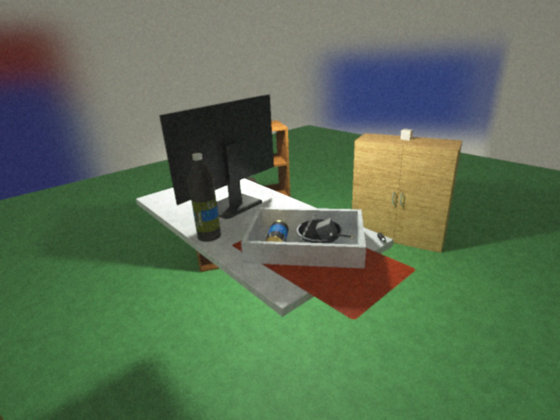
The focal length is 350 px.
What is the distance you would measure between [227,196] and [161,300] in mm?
1211

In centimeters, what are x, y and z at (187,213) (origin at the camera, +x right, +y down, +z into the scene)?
(-39.2, 1.3, 150.2)

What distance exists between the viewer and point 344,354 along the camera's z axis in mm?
1958

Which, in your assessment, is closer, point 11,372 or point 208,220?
point 208,220

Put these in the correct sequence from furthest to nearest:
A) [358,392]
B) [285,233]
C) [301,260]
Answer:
1. [358,392]
2. [285,233]
3. [301,260]

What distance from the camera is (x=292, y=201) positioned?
1556mm

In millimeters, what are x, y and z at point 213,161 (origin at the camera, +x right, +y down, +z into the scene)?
(-264, -191, 1395)

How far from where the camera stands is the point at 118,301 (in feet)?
8.106

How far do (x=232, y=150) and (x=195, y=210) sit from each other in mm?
325

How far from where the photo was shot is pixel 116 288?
2608 mm

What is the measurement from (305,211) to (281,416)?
40.37 inches

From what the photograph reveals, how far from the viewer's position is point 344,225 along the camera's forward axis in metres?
1.302

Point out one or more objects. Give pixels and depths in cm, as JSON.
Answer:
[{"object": "cube", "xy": [325, 229], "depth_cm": 119.5}, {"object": "monitor", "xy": [222, 148], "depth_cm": 141.0}, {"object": "bottle", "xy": [204, 200], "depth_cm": 120.5}]

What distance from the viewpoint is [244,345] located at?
6.744 feet

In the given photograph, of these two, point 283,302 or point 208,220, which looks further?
point 208,220

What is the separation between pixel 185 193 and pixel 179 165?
0.363ft

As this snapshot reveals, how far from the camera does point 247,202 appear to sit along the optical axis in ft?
5.075

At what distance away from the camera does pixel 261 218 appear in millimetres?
1333
